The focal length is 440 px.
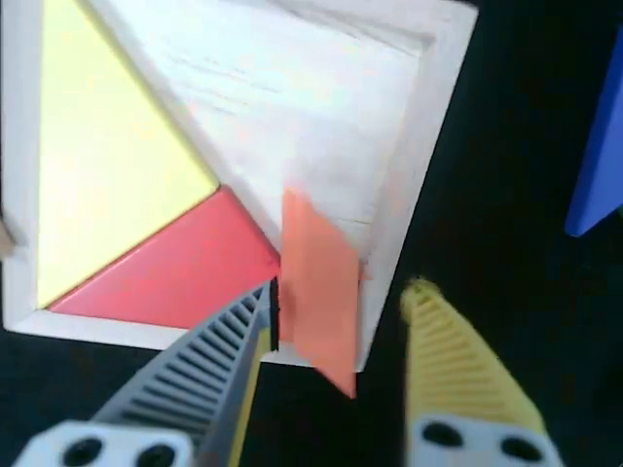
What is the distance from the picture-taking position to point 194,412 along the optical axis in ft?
0.27

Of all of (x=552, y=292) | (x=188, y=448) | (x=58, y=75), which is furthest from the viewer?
(x=552, y=292)

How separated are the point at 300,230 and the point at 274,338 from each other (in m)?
0.03

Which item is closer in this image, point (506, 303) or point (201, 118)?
point (201, 118)

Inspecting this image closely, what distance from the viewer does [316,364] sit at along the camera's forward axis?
6.05 inches

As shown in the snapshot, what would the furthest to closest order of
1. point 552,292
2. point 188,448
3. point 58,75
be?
point 552,292 > point 58,75 > point 188,448

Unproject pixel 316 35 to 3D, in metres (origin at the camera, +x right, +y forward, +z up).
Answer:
(0.004, 0.121, 0.052)

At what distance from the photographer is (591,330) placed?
16.1 cm

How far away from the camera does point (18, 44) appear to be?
11.2 centimetres

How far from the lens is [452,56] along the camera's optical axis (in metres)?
0.12

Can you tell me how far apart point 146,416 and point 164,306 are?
6.3cm

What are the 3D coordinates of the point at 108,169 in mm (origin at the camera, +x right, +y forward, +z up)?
(-55, 126, 17)

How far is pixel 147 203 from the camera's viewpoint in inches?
5.14

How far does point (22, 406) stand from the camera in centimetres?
15.4

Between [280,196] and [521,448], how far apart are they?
89mm

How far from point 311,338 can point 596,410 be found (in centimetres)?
12.0

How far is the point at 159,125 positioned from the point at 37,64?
33 mm

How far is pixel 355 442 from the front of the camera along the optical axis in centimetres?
17.0

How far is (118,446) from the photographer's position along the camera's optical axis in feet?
0.23

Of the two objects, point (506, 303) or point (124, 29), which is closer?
point (124, 29)

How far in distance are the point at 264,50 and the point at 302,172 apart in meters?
0.04

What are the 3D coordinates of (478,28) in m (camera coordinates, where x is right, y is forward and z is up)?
(0.050, 0.125, 0.056)

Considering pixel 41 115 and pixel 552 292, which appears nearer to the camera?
pixel 41 115
